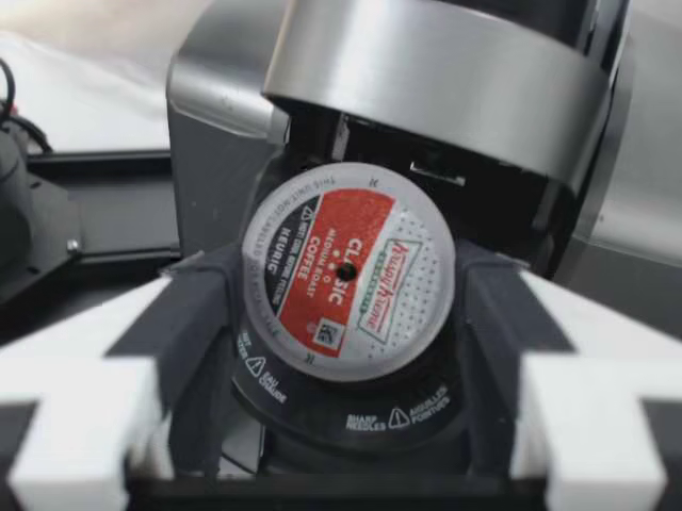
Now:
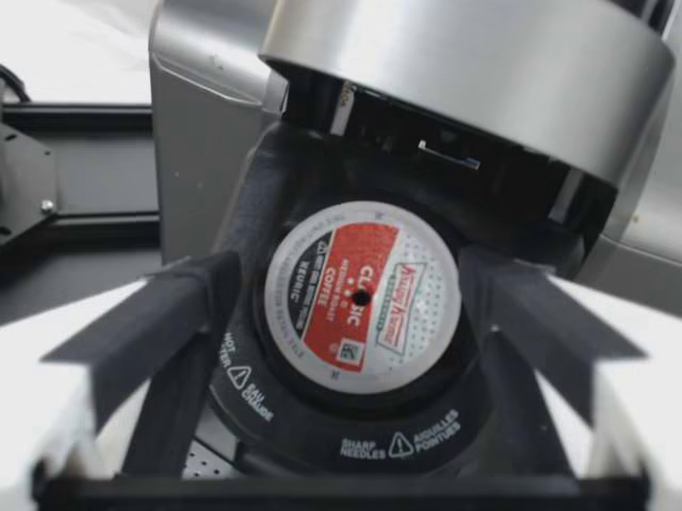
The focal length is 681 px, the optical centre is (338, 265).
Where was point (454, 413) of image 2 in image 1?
[443, 389]
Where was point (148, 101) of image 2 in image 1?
[166, 145]
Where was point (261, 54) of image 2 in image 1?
[263, 92]
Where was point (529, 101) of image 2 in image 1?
[482, 117]
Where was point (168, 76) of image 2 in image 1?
[185, 117]
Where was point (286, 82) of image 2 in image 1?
[287, 116]
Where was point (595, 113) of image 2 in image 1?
[539, 124]
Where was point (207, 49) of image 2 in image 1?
[218, 92]
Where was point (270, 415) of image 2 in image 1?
[283, 398]
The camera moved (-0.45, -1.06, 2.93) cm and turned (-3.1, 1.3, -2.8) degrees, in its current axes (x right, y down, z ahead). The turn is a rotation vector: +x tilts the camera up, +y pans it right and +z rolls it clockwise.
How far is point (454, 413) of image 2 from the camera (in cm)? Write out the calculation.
Match in image 1: (443, 389)
Lens distortion: small
Without the rotation = (443, 389) rotated by (3.1, -1.3, 2.8) degrees = (421, 355)
Parallax in y = 355 − 413 = -58 px
Pixels from centre = 355 − 265 = 90 px
Depth = (focal length × move down − pixels from centre × move ahead) / parallax = (681 × (-1.06) − 90 × 2.93) / (-58) = (-721.86 − 263.7) / (-58) = -985.56 / (-58) = 17.0 cm
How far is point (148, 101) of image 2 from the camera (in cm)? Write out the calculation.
Match in image 1: (166, 145)
Lens distortion: small
Without the rotation = (166, 145) rotated by (3.1, -1.3, 2.8) degrees = (154, 97)
Parallax in x = 154 − 148 = 6 px, too small to triangulate
Estimated depth ≈ 70.3 cm
